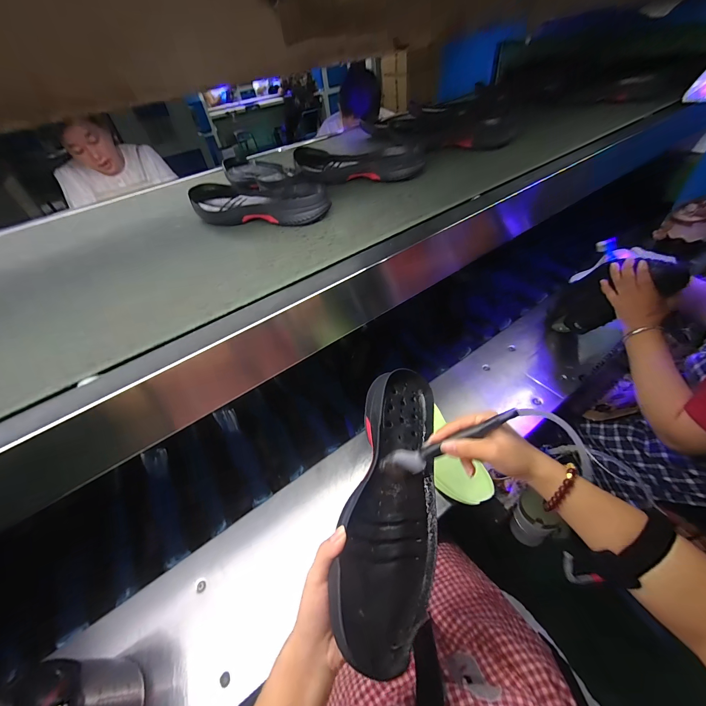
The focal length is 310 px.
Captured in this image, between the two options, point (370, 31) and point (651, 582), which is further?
point (651, 582)

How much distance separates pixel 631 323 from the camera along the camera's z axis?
0.64 m

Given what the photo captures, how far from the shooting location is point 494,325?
995 millimetres

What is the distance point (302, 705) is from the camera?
26.1 cm

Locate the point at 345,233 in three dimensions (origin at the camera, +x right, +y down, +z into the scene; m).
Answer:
(-0.012, -0.208, 0.529)

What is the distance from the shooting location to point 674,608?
0.27 m

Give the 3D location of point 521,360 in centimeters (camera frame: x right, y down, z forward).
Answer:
(44.9, 2.0, 81.3)

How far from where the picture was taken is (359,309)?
85.9cm

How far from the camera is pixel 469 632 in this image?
454 mm

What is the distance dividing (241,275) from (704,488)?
967mm

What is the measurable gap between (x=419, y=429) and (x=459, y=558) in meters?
0.34

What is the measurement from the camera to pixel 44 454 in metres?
0.55

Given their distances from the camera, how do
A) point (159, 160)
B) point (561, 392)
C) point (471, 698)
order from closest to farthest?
point (471, 698), point (561, 392), point (159, 160)

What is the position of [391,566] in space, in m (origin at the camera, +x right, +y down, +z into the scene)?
(0.041, 0.228, 0.326)

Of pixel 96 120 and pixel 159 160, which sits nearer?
pixel 96 120

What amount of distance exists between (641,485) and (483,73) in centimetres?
170.9

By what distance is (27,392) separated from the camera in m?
0.34

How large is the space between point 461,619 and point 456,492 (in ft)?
0.61

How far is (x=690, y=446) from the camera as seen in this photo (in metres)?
0.52

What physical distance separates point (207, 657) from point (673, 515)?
38.57 inches

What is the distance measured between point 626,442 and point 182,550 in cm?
106.0

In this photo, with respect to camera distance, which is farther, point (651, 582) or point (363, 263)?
point (363, 263)

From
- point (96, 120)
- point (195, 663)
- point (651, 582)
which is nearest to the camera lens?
point (651, 582)
